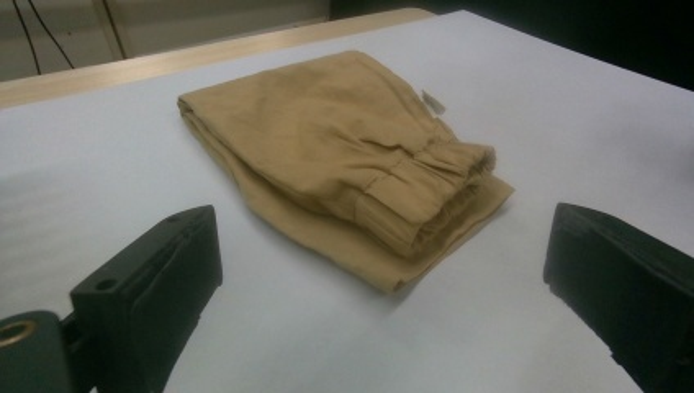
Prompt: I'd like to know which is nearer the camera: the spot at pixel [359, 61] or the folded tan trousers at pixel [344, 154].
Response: folded tan trousers at pixel [344, 154]

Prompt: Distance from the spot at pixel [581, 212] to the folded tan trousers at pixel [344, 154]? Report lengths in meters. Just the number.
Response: 0.168

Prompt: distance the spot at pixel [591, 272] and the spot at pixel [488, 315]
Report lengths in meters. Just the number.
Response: 0.120

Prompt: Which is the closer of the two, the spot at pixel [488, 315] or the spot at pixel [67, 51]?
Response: spot at pixel [488, 315]

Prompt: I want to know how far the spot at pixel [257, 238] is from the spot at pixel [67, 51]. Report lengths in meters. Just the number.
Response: 1.347

